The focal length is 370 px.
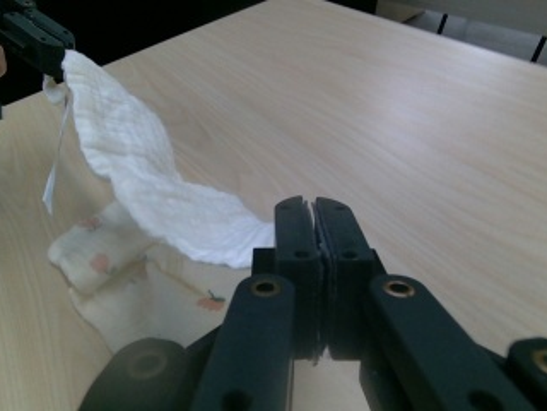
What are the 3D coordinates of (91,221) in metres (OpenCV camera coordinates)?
(-0.149, 0.013, 0.304)

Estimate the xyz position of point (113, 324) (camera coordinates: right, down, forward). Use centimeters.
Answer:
(-11.2, 8.3, 25.9)

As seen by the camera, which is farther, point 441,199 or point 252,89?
point 252,89

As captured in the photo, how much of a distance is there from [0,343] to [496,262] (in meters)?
0.351

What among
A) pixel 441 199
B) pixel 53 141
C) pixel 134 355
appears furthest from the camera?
pixel 53 141

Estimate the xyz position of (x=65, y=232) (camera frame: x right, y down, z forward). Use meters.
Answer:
(-0.184, 0.023, 0.328)

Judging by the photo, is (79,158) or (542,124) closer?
(542,124)

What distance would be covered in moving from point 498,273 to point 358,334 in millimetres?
216

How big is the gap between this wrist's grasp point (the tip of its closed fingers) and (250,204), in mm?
213

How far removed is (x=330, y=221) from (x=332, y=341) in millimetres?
29

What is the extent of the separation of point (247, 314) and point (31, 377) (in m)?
0.252

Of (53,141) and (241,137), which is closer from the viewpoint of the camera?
(241,137)

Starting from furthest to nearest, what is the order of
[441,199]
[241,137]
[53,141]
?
[53,141]
[241,137]
[441,199]

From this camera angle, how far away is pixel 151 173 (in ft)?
0.539

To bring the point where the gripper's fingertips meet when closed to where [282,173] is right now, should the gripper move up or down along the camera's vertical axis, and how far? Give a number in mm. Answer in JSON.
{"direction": "up", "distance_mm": 38}

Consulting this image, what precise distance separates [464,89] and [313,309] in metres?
0.404

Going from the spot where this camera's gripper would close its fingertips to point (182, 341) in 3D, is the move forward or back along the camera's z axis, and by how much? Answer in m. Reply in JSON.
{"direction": "forward", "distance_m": 0.131}

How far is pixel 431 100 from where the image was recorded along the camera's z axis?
394 millimetres

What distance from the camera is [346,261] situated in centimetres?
7.7

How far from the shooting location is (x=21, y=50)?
229 mm

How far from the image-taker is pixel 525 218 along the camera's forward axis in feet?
0.904

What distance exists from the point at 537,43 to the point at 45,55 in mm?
2095

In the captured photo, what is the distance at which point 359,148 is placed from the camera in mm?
355

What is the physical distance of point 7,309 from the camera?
0.279 metres

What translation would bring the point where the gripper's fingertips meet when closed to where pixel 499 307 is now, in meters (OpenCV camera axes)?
(0.134, 0.056, 0.120)

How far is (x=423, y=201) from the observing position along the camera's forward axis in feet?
0.982

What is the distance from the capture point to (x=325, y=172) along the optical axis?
1.110 ft
